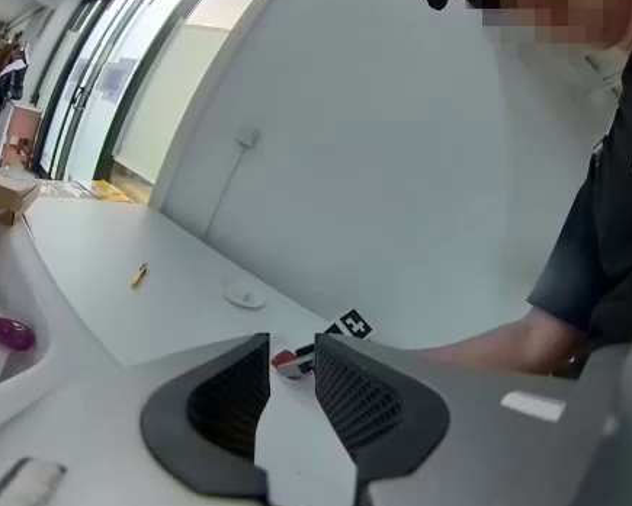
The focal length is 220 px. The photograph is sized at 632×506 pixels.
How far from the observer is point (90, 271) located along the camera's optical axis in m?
0.359

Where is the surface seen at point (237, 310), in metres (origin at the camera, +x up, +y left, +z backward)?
(-0.163, 0.215, -0.578)

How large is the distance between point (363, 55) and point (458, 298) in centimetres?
113.6

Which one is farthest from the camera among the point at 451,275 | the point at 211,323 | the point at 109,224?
the point at 451,275

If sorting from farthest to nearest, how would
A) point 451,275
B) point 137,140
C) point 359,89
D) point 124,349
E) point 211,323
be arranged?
point 137,140, point 451,275, point 359,89, point 211,323, point 124,349

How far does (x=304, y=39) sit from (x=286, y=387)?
4.169 ft

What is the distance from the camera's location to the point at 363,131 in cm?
79.5

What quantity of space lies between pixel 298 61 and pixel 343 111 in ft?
1.038

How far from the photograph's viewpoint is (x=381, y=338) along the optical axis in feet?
3.120

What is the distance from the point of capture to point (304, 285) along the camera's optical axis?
930 millimetres

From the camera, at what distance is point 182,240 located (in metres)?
0.755

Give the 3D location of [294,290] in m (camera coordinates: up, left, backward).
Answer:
(-0.161, 0.092, -0.937)

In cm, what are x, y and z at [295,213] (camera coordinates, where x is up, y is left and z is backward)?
(16.3, 8.2, -87.7)

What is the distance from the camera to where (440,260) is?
34.37 inches

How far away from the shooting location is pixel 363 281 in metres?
0.908

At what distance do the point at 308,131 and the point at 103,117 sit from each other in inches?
71.32

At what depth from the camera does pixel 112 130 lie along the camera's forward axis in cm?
108.8

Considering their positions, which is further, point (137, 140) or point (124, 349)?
point (137, 140)

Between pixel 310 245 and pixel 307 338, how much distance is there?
1.271 feet

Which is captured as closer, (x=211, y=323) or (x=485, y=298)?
(x=211, y=323)

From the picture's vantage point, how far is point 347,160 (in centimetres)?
82.3

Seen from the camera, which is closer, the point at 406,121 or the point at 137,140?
the point at 406,121

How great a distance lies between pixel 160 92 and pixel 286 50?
42.06 inches
